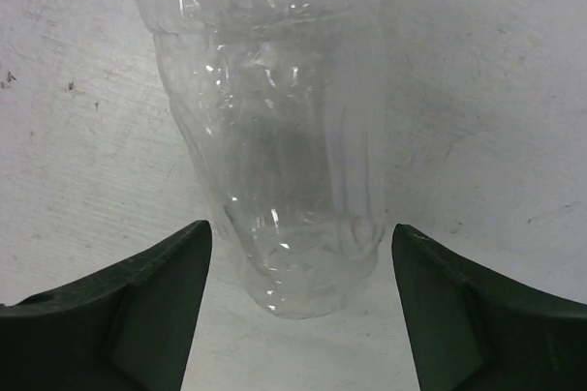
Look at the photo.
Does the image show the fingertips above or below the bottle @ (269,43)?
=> below
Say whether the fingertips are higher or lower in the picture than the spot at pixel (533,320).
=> higher
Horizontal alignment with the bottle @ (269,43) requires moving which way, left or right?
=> left
